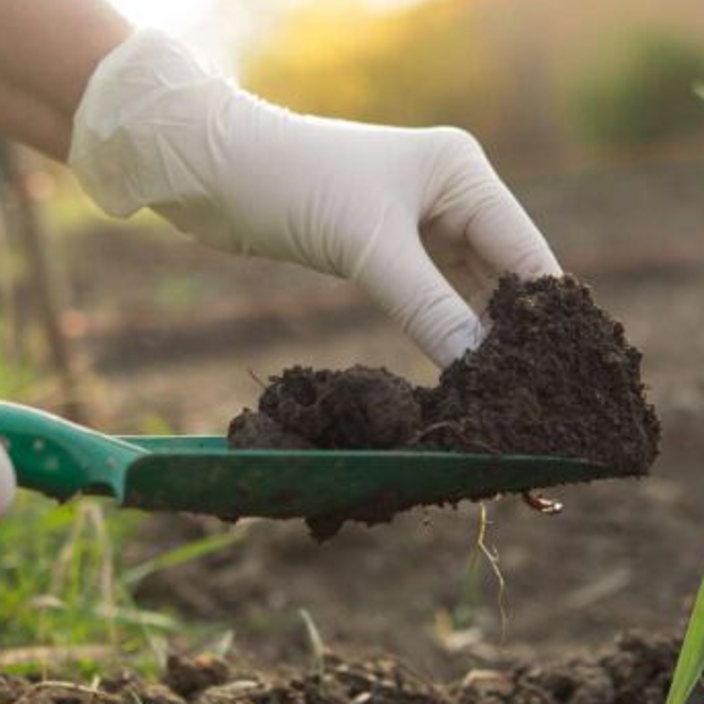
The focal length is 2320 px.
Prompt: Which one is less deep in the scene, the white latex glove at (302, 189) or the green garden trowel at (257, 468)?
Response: the green garden trowel

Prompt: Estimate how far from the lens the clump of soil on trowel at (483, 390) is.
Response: 75.3 centimeters

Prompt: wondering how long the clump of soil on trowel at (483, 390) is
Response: 13.5 centimeters

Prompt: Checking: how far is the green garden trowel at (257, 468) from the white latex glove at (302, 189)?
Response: 14.9 centimeters

